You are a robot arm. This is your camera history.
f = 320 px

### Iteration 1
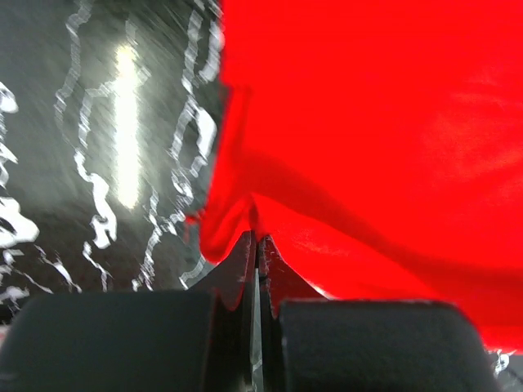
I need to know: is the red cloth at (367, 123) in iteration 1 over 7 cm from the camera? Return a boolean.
True


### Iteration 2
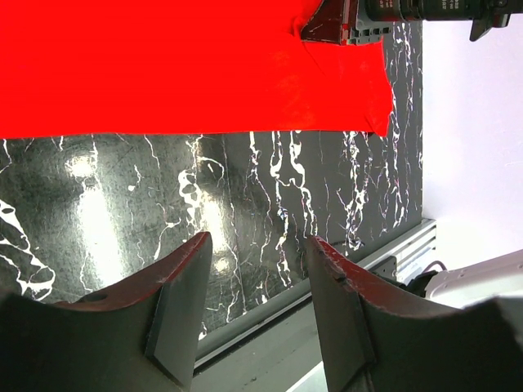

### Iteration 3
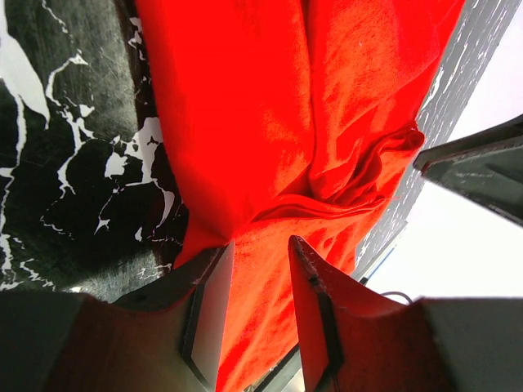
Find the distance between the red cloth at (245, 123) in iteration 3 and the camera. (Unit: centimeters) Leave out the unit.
11.2

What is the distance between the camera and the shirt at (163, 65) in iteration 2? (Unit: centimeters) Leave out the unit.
31.0


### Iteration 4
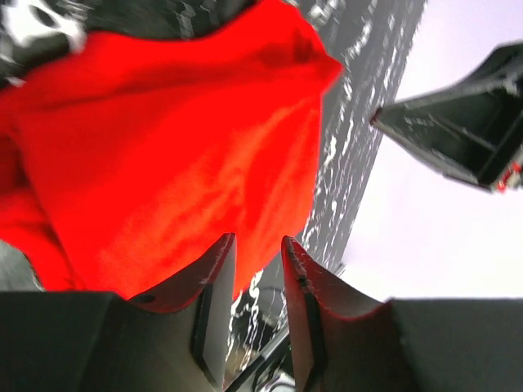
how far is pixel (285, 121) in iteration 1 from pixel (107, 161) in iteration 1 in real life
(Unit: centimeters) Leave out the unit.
10.2

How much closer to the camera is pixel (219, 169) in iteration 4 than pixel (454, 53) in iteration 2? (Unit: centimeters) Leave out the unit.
45.2

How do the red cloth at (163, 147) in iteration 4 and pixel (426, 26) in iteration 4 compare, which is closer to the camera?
red cloth at (163, 147) in iteration 4

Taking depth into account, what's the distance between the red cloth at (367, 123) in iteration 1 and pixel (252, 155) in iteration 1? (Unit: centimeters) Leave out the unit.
6.6

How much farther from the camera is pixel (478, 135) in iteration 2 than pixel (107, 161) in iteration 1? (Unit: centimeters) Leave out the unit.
49.0

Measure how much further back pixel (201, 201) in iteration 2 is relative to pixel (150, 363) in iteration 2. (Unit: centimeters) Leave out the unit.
29.0

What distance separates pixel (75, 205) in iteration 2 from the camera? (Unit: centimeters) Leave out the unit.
28.1

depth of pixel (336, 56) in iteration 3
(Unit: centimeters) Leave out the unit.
12.3

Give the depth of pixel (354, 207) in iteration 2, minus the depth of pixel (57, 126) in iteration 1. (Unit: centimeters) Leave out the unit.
39.1

